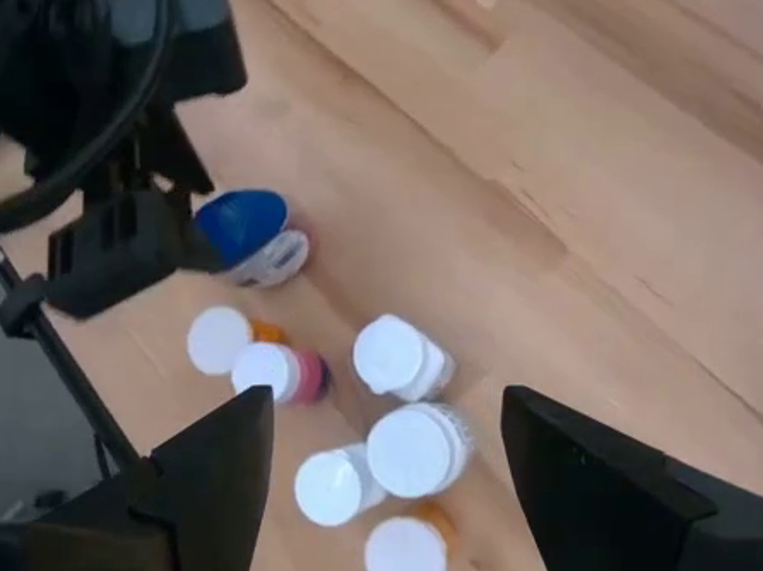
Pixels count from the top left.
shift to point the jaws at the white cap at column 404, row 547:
right by 23 millimeters, down by 169 millimeters
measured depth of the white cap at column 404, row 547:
300 millimeters
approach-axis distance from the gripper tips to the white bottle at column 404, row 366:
175 millimeters
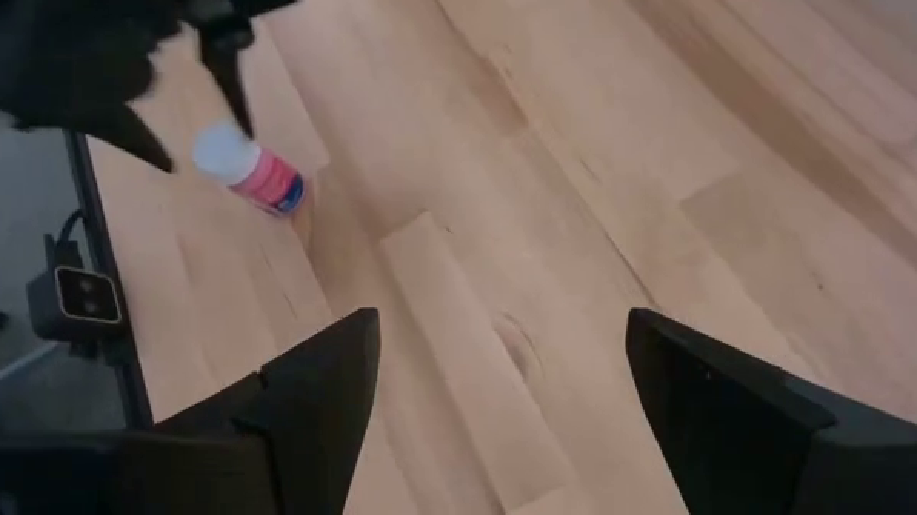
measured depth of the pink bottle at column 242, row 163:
313 millimeters
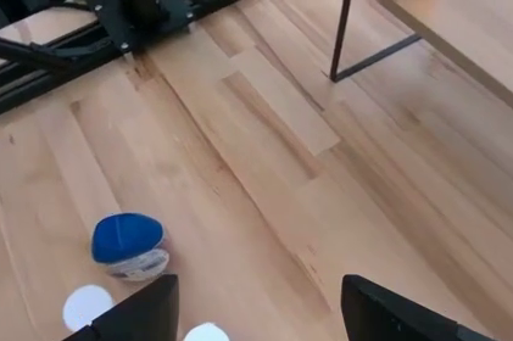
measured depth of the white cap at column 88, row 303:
357 millimeters
